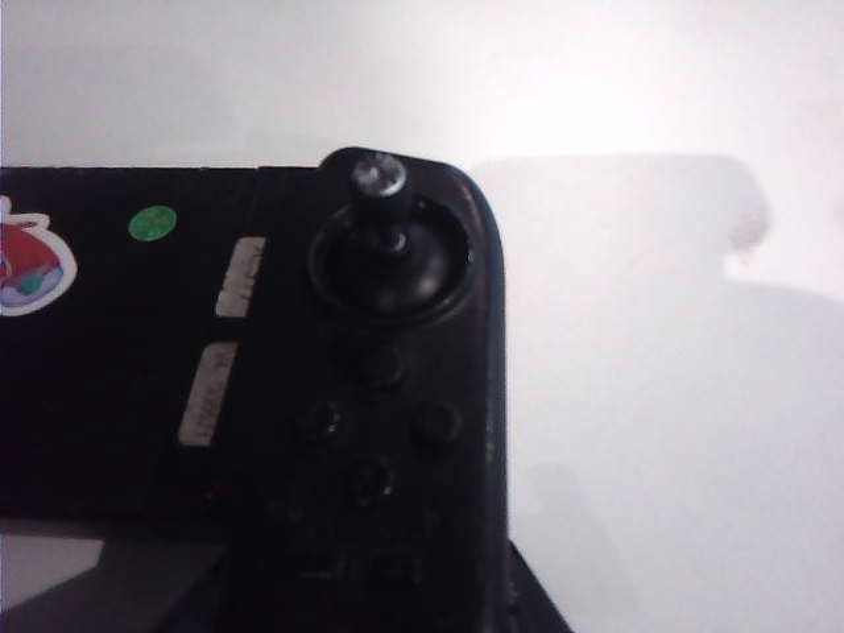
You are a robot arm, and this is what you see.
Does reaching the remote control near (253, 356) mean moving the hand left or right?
left
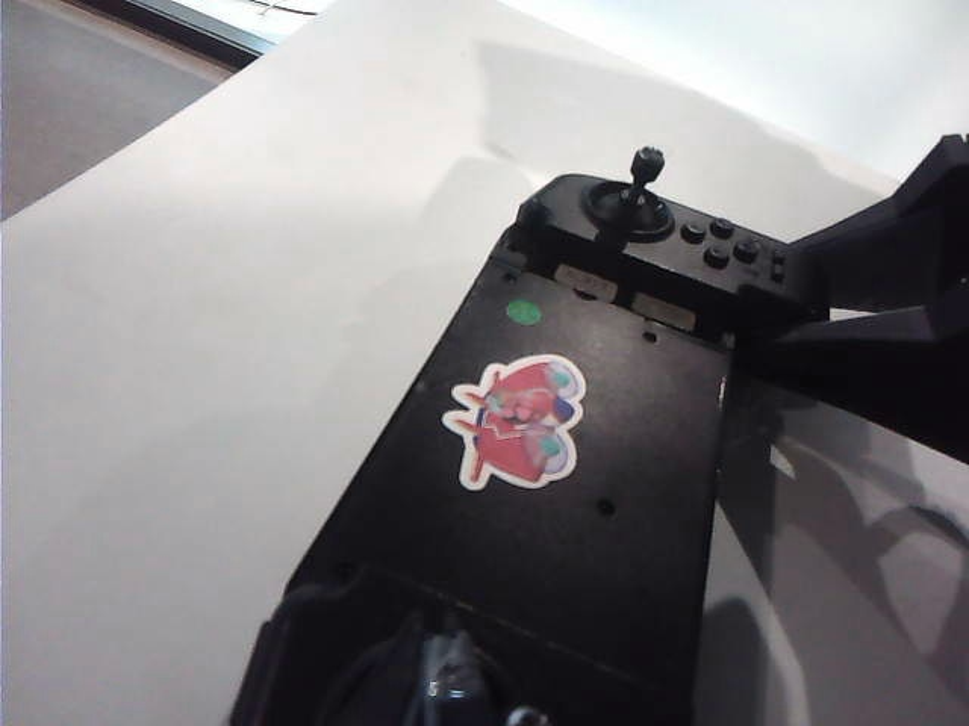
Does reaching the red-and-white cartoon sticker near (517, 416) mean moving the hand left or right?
right
